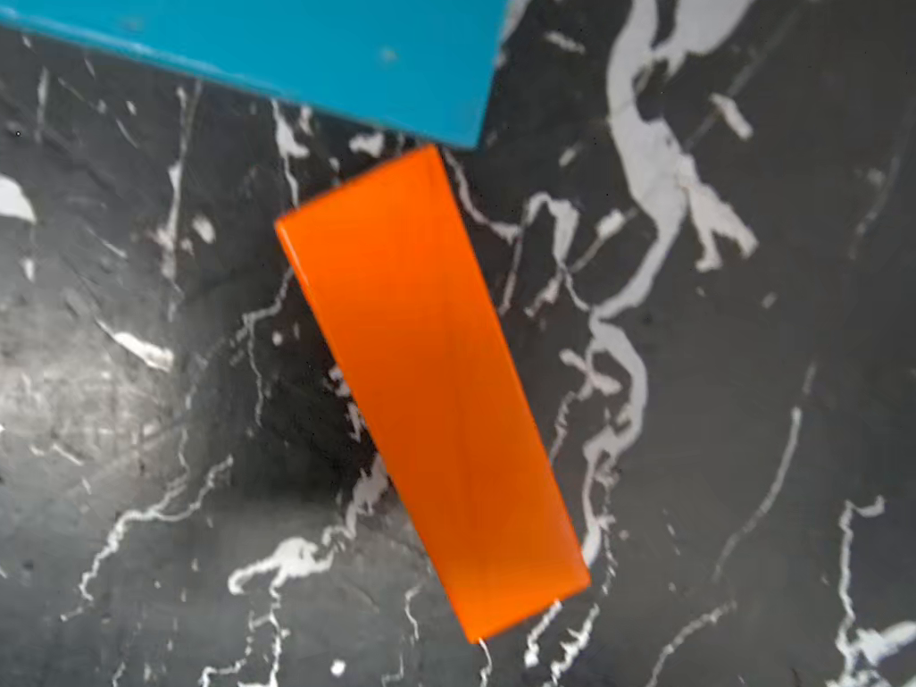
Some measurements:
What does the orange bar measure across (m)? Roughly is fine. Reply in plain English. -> Something like 0.03 m.
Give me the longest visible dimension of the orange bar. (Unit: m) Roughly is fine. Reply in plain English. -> Estimated 0.09 m.
